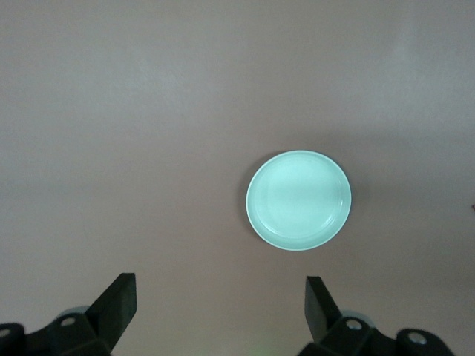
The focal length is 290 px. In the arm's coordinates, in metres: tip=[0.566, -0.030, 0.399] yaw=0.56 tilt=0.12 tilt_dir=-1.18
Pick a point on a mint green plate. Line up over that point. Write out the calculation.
Mint green plate: at (299, 193)
Where the gripper would land: (238, 170)
Gap right in the picture ≈ 0.119 m
Gap up in the picture ≈ -0.046 m
Picture right, in the arm's axes = (cos(yaw), sin(yaw)) = (cos(0.56), sin(0.56)) = (0.847, 0.531)
Picture up, in the arm's axes = (-sin(yaw), cos(yaw)) = (-0.531, 0.847)
Move = gap right * picture right + gap up * picture up = 0.119 * (0.847, 0.531) + (-0.046) * (-0.531, 0.847) = (0.125, 0.024) m
Goal = tip + move = (0.566, -0.030) + (0.125, 0.024) = (0.691, -0.006) m
Distance to move = sqrt(0.125^2 + 0.024^2) = 0.127 m
Already lined up (within 0.02 m)? 0.127 >= 0.02, so no
